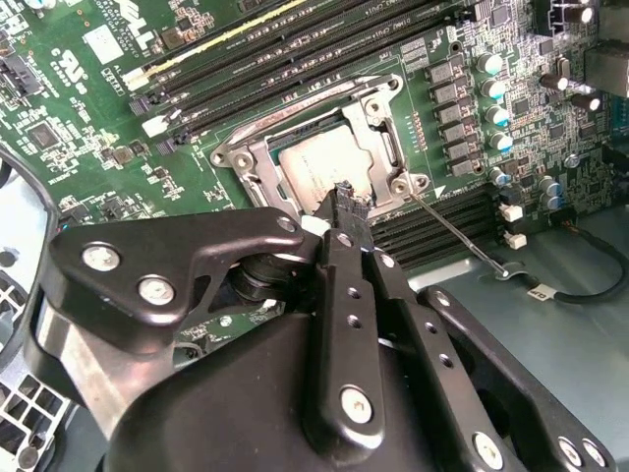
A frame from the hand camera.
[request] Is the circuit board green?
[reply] Yes, the circuit board is green.
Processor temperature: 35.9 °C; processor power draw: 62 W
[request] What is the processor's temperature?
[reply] The processor's temperature is 35.9 °C.
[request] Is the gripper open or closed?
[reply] Closed, or nearly so.
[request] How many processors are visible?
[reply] There is one processor visible.
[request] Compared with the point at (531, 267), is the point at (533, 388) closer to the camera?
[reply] Yes
